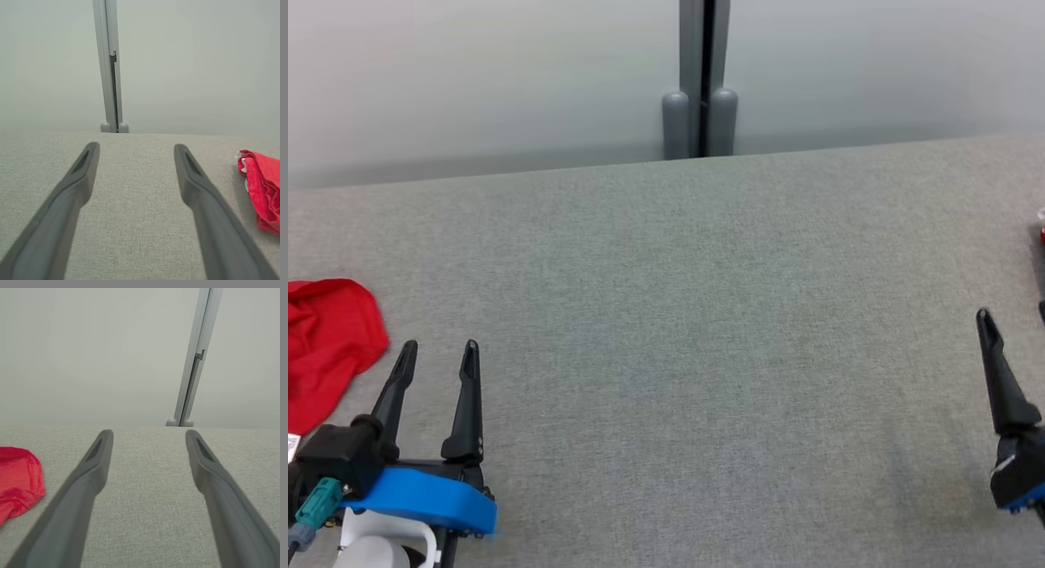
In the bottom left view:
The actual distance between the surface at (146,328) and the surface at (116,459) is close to 17.3 inches.
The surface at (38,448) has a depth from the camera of 12.4 inches.
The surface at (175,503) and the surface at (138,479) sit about 2.3 inches from each other.
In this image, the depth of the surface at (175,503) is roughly 9.2 inches.
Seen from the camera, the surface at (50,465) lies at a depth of 11.0 inches.
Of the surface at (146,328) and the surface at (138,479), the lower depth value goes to the surface at (138,479).
